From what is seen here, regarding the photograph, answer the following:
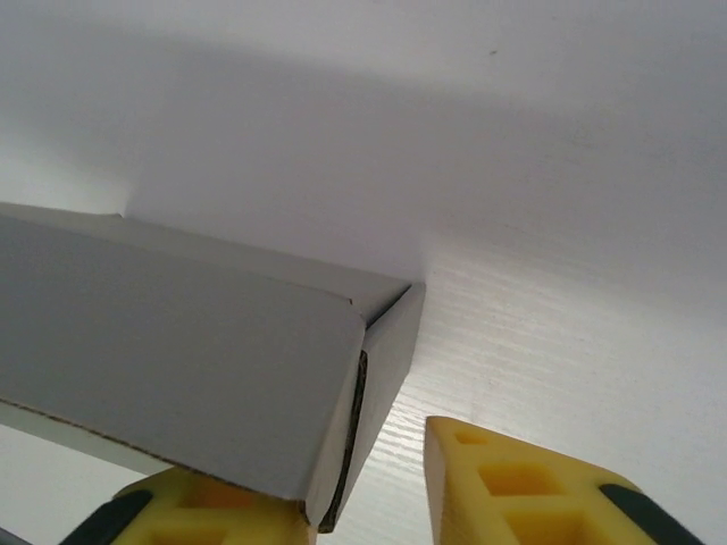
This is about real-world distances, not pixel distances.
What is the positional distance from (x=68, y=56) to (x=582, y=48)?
0.229m

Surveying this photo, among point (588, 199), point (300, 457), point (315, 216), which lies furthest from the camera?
point (315, 216)

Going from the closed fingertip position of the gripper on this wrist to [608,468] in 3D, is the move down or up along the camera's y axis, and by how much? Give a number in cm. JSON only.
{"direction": "down", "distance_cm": 4.0}

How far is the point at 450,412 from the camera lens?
183 millimetres

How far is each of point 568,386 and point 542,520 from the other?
0.125 m

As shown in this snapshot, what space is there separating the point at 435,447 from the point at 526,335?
104 millimetres

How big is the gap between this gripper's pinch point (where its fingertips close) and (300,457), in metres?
0.037

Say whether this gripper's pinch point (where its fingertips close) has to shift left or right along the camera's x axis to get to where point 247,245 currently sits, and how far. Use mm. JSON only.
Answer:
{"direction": "left", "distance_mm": 54}

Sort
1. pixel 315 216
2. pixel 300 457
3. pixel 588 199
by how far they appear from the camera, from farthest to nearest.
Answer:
pixel 315 216, pixel 588 199, pixel 300 457

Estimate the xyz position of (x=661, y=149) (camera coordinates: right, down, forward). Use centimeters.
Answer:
(10.6, -4.4, 15.8)

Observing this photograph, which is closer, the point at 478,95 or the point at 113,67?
the point at 478,95

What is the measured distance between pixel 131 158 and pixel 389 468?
185mm

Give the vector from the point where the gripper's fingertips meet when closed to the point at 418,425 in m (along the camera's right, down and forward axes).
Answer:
(0.021, 0.029, 0.092)

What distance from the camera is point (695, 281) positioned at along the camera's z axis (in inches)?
6.23

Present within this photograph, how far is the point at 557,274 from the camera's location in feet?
0.554

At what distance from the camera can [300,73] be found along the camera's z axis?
0.186 m

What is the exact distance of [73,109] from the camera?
0.214 m

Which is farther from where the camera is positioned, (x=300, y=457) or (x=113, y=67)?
(x=113, y=67)

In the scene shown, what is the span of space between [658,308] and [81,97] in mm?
269

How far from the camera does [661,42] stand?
6.10 inches

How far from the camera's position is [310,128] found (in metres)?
0.187

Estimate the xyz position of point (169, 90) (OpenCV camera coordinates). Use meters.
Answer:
(-0.090, -0.083, 0.201)

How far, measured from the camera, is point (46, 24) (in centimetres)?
21.3

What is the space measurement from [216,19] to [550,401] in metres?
0.213

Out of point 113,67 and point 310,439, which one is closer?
point 310,439

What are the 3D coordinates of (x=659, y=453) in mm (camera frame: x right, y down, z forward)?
(111, 69, 165)

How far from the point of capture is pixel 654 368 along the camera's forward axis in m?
0.163
